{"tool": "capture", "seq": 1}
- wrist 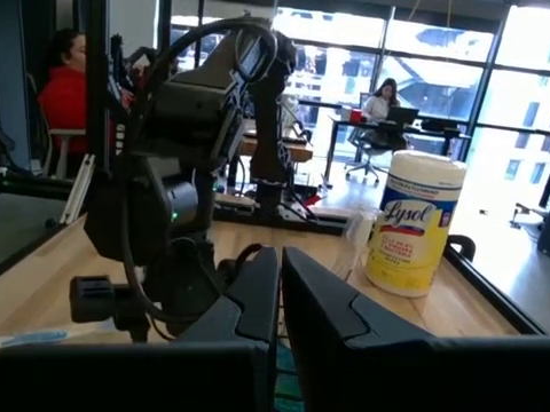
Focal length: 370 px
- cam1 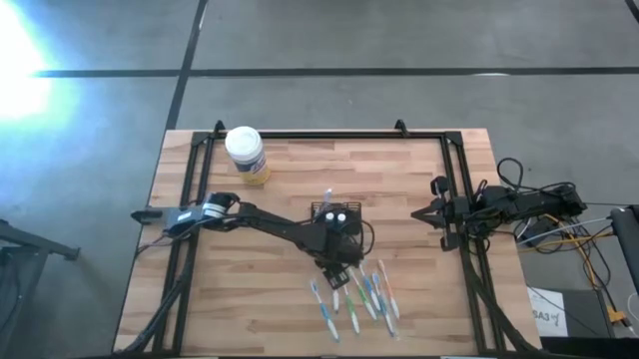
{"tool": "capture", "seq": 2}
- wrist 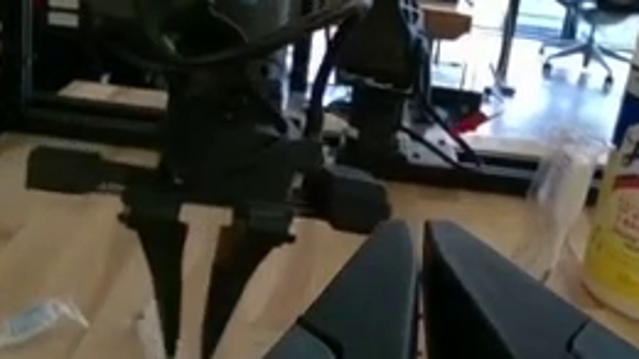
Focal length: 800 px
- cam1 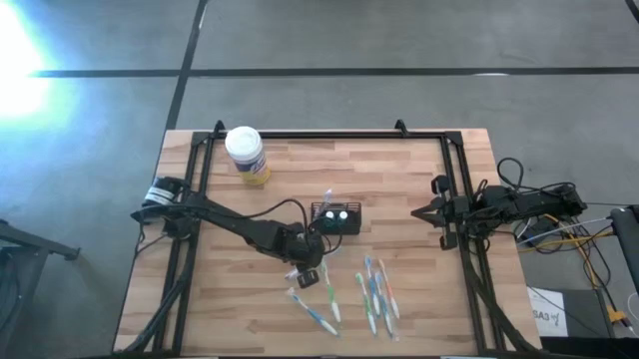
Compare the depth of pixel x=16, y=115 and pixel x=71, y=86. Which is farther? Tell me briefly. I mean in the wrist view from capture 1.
It would be pixel x=16, y=115.
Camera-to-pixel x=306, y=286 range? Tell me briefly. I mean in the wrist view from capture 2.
That's 1.9 ft.
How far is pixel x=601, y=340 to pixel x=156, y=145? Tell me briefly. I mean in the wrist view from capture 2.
It's about 2.4 ft.
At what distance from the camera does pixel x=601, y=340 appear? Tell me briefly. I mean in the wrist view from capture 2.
0.2 ft or so.
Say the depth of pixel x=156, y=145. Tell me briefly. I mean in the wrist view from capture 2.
Approximately 2.5 ft.
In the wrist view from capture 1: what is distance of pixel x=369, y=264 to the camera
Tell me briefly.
I'd estimate 2.0 ft.
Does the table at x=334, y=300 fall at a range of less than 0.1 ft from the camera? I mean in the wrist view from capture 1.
No.
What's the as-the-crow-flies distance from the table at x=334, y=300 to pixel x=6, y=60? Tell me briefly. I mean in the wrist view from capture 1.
approx 12.6 ft
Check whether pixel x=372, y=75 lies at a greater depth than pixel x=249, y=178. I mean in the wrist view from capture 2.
Yes.
